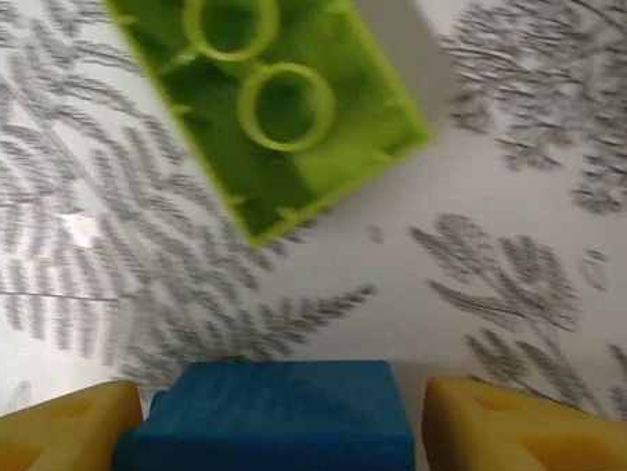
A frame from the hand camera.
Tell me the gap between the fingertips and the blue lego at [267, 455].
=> 0.8 inches
